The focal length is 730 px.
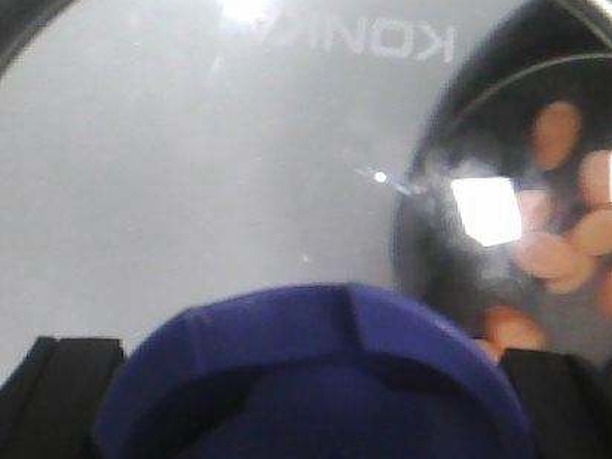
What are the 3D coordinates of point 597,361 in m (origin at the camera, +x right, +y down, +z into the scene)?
(0.110, 0.050, 0.278)

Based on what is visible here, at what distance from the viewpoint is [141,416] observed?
3.38 inches

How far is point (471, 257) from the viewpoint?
0.931 ft

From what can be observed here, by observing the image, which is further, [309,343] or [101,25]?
[101,25]

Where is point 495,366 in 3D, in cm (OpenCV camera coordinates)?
(2.3, 1.7, 9.0)

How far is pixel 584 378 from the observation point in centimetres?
10.2

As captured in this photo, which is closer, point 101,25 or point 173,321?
point 173,321

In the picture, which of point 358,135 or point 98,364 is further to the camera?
point 358,135

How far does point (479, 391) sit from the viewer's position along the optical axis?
0.288ft

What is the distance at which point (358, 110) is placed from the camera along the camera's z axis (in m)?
0.287

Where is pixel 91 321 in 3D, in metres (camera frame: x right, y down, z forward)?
(-0.084, 0.036, 0.288)

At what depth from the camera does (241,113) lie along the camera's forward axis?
0.288 metres

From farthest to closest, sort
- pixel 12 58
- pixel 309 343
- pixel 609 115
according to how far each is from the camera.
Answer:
pixel 609 115 > pixel 12 58 > pixel 309 343

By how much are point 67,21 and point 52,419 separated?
23.4cm

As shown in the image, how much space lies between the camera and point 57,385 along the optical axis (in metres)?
0.097

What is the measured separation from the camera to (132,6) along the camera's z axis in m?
0.290

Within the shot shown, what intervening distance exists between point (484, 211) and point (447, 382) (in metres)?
0.204

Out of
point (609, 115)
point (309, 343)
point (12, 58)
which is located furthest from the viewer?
point (609, 115)

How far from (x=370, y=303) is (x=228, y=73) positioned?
218mm

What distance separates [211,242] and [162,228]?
2.0 cm

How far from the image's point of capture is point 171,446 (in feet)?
0.294

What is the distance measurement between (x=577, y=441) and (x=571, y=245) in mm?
200

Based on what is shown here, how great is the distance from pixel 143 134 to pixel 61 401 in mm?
206
